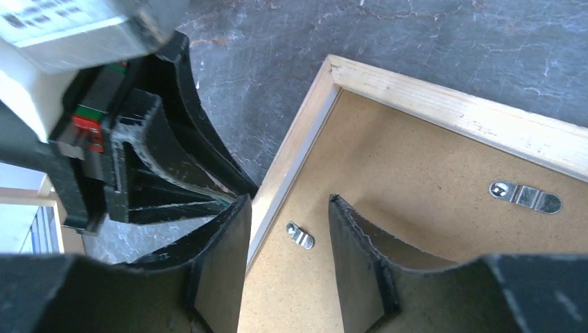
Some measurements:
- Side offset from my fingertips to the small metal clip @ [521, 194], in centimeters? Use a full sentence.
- Centering the tool tip on the small metal clip @ [521, 194] calls for a sideways translation of 9.4 centimeters right.
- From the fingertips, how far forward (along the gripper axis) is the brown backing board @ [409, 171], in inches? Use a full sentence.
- Looking down the gripper's axis, the fingertips are behind the brown backing board @ [409, 171] by 0.4 inches.
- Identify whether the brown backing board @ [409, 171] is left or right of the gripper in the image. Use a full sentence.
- Relative to my fingers, the brown backing board @ [409, 171] is on my right.
